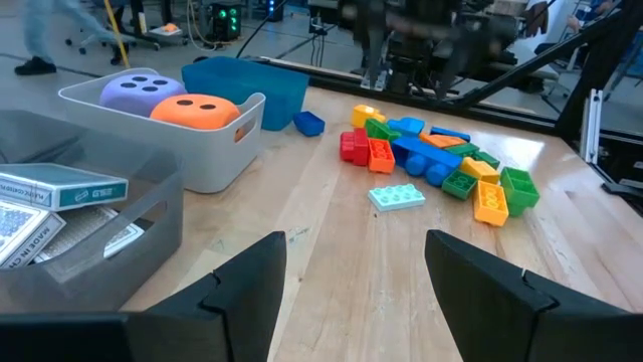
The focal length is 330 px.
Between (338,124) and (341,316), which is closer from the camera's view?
(341,316)

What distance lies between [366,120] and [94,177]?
38.4cm

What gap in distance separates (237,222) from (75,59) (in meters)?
3.368

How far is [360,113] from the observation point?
57.0cm

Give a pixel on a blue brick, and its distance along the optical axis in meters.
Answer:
(309, 124), 0.527 meters

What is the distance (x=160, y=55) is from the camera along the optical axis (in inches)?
121.02

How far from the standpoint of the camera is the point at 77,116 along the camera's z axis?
13.19 inches

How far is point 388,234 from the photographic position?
352 mm

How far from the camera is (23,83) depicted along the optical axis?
2256 mm

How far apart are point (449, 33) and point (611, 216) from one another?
35.5 cm

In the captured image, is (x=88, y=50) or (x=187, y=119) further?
(x=88, y=50)

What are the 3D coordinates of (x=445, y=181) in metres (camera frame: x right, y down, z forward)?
(0.158, -0.004, 0.423)

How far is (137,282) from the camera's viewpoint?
0.835 ft

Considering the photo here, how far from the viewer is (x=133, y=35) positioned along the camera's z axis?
3125mm

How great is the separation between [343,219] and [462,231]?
0.138m

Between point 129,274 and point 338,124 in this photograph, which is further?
point 338,124

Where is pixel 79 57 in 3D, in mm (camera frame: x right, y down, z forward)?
(-2150, -1117, 2831)

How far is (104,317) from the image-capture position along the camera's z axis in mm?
34
